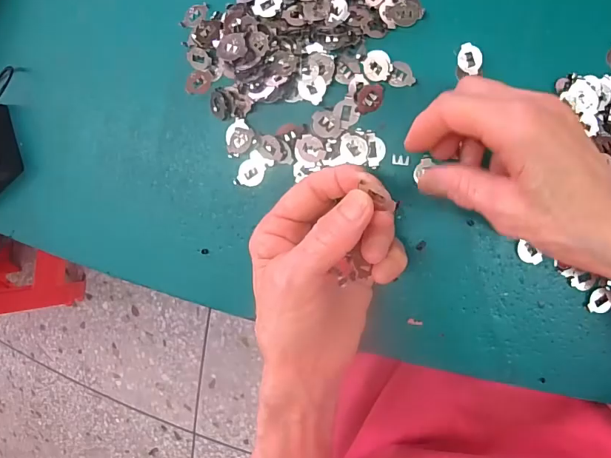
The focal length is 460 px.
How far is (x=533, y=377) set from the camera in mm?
265

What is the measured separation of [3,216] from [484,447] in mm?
450

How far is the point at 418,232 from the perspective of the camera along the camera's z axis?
0.273m

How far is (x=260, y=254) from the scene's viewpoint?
24.3 centimetres

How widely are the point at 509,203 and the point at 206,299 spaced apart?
0.208m

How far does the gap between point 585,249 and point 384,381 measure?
250 mm

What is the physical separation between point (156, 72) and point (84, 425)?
4.711 ft

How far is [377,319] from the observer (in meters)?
0.285

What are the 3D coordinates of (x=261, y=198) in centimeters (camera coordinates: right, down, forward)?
(-2.8, -2.0, 29.4)

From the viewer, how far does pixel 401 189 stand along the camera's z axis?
27.3 cm

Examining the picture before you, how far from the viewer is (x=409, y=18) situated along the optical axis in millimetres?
256

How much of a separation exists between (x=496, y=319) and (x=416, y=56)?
174mm

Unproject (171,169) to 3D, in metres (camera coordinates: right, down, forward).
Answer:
(-0.093, -0.041, 0.305)

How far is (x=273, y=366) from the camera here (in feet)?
0.772

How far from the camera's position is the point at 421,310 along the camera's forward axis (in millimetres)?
278

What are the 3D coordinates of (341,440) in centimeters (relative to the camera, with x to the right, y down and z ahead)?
(2.9, 18.6, 36.8)

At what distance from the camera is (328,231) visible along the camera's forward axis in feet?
0.711

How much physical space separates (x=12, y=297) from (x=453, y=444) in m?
1.107
